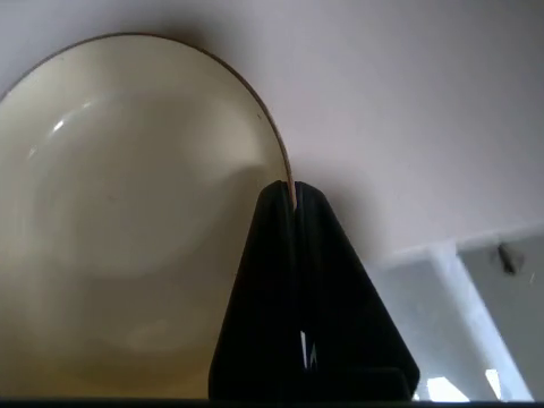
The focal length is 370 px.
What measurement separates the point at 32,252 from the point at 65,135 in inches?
2.18

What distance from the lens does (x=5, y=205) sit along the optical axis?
16.4 centimetres

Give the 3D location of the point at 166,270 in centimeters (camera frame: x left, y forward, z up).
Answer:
(4.6, 16.2, -2.9)

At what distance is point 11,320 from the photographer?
15.1 centimetres

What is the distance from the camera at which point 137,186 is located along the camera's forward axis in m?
0.165

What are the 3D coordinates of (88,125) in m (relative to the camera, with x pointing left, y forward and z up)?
(0.084, 0.169, 0.036)

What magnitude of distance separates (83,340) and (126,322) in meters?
0.019

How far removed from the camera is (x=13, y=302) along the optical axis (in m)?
0.155

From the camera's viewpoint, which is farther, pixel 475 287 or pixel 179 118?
pixel 475 287

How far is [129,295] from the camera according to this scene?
16.2 centimetres

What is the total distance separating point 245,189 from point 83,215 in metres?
0.077

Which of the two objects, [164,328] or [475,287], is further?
[475,287]

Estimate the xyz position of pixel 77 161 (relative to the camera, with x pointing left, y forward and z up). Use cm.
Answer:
(9.0, 16.9, 2.0)

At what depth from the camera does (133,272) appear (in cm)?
16.3

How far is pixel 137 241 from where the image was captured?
0.537 feet

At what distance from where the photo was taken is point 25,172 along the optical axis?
0.168 meters

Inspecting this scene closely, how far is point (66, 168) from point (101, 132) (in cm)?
2.4

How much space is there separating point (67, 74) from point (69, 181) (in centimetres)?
4.8

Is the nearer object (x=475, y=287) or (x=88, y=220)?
(x=88, y=220)

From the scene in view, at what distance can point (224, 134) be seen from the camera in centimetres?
15.7

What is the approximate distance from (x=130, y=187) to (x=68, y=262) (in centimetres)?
4.4
